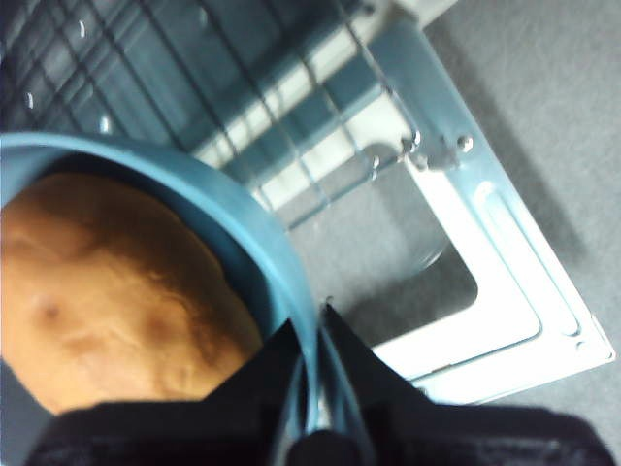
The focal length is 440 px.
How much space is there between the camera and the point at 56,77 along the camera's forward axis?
297 millimetres

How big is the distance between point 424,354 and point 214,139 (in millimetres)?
161

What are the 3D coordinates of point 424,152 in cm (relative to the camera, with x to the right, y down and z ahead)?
(4.7, -3.5, 19.6)

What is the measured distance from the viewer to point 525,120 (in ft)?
0.705

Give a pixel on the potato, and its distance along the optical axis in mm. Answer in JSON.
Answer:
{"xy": [117, 292], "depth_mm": 121}

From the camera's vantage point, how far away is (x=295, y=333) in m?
0.108

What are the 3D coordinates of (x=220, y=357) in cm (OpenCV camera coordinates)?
(-2.8, 3.6, 12.6)

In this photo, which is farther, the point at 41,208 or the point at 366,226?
the point at 366,226

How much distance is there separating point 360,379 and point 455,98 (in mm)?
139

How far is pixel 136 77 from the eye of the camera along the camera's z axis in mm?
272

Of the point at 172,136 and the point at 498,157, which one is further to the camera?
the point at 172,136

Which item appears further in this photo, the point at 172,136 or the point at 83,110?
the point at 83,110

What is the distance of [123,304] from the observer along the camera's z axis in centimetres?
12.1

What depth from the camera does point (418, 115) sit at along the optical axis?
19.3cm

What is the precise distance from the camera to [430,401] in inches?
3.17

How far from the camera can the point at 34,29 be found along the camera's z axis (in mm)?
293

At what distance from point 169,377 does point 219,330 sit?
0.060 ft

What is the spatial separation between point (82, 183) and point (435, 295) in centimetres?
19.3
